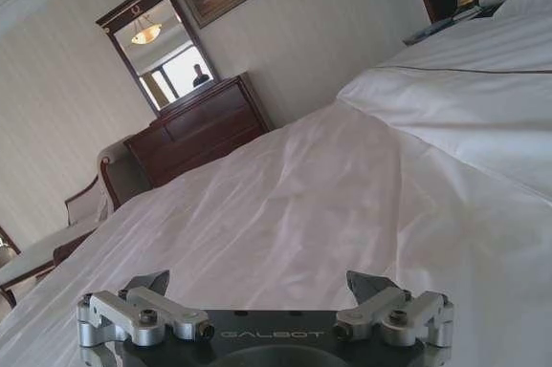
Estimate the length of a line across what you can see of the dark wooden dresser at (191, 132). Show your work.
Real span ≈ 116.0 cm
Endpoints: (137, 159), (259, 100)
Span in the image = √((259 - 137)² + (159 - 100)²) = 136 px
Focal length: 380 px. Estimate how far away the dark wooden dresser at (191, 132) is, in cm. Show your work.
Distance from the camera = focal length · real span / span in the image = 380 · 116.0 / 136 = 324.1 cm
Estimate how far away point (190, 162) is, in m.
3.22
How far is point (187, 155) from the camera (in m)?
3.20
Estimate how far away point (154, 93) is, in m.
3.48
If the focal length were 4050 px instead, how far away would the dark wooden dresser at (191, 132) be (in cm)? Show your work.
Distance from the camera = focal length · real span / span in the image = 4050 · 116.0 / 136 = 3454.4 cm
